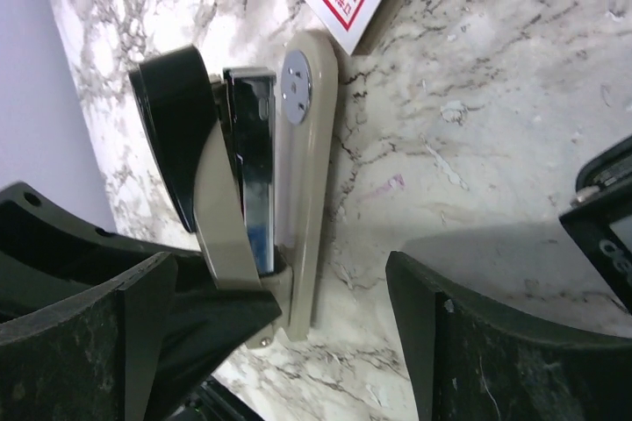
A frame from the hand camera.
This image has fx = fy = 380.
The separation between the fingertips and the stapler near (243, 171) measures 4 centimetres.
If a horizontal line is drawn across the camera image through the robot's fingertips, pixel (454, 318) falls below it.
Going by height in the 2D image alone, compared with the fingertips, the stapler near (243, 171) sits higher.
